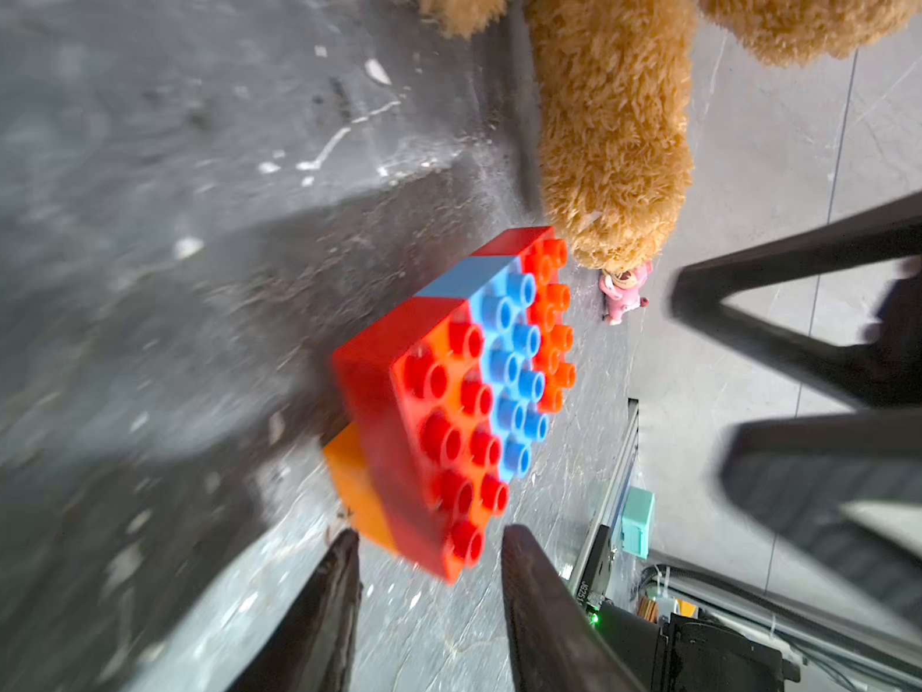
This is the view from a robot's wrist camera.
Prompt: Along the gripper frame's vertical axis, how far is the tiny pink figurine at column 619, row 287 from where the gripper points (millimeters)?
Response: Down: 39 mm.

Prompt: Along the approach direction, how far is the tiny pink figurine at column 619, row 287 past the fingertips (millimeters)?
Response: 276 mm.

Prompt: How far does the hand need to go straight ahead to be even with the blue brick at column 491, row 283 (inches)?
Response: 1.5 in.

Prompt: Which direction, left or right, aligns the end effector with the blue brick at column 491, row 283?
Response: Right.

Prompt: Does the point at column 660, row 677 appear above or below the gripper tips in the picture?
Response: Below.

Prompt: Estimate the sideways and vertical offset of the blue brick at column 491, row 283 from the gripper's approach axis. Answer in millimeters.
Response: Right: 15 mm / up: 52 mm.

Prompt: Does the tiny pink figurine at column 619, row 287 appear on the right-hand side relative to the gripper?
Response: Yes.

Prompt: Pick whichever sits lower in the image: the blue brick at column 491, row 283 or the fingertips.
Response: The fingertips.

